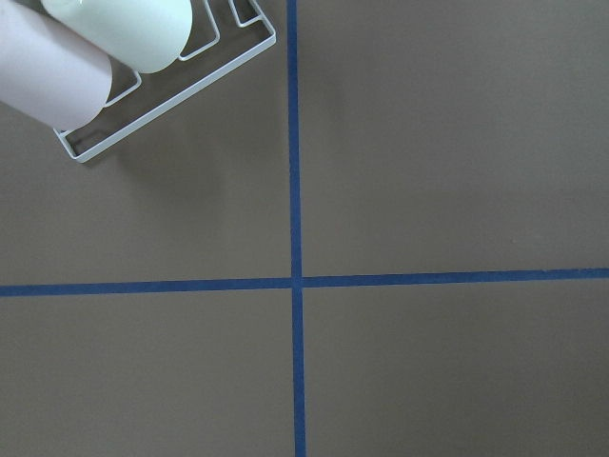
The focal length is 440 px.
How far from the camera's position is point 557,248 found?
41.9cm

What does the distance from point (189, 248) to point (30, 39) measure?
22.3 cm

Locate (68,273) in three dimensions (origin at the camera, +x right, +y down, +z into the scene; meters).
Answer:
(-0.220, 0.040, 0.410)

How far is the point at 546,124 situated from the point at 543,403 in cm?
26.4

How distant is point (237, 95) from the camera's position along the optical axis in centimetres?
43.4

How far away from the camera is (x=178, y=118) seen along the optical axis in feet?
1.413

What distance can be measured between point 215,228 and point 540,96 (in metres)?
0.344

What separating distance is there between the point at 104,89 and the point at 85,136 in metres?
0.184

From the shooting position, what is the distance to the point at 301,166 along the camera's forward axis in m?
0.426

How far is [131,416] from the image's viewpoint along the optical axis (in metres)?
0.395

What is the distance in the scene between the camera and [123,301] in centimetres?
40.8

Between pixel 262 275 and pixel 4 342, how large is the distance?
0.795 feet

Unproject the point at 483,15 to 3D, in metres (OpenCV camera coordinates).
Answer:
(0.181, -0.218, 0.446)

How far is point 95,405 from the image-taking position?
0.396 metres

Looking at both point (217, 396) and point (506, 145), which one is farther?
point (506, 145)

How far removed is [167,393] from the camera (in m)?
0.398

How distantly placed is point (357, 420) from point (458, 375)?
10.0 centimetres

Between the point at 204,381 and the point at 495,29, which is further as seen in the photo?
the point at 495,29

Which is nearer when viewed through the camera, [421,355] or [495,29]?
[421,355]

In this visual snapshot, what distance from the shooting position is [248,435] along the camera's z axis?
394mm

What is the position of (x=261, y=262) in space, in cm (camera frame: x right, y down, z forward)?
(-4.1, 2.9, 41.4)
